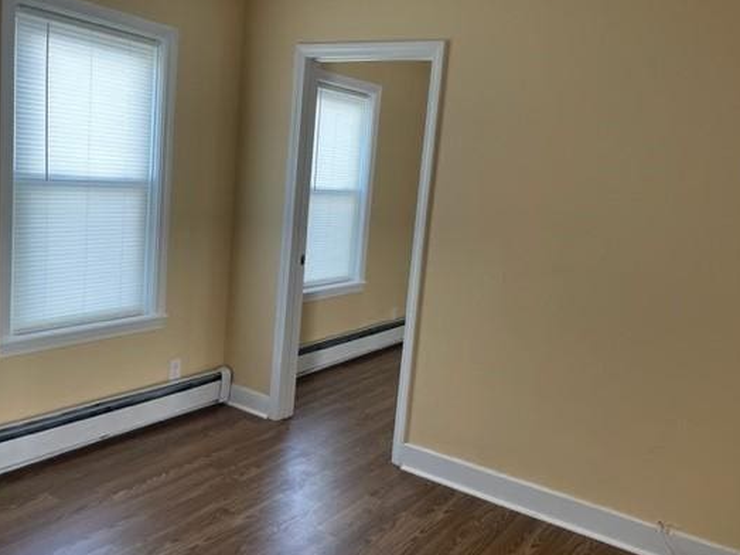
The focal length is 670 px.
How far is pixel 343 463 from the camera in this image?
341 cm

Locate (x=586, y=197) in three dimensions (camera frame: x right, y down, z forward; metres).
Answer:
(0.91, -0.34, 2.82)

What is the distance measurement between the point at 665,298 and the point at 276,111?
2209 millimetres

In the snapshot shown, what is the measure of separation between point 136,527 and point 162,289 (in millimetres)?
1324

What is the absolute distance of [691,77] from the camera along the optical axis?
258cm

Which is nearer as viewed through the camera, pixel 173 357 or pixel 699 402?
pixel 699 402

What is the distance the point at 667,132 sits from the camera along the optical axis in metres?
2.64

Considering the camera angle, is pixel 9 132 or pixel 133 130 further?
pixel 133 130

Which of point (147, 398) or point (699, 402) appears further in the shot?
point (147, 398)

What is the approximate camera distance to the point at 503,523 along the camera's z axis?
296cm

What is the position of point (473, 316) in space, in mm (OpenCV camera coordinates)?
(482, 181, 3142)

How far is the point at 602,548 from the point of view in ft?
9.24

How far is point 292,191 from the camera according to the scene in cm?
368

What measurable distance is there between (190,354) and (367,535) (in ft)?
5.30

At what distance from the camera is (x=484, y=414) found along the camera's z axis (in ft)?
10.4

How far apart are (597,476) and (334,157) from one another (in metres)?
2.86

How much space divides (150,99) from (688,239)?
2.57 meters

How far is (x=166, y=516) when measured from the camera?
9.11ft

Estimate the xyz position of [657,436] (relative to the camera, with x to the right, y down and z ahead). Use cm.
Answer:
(118, 65, 277)

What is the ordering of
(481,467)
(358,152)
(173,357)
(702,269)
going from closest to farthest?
(702,269)
(481,467)
(173,357)
(358,152)

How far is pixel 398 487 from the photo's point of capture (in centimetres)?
321

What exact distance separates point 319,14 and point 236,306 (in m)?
1.70

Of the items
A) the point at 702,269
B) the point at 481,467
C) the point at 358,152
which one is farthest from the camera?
the point at 358,152
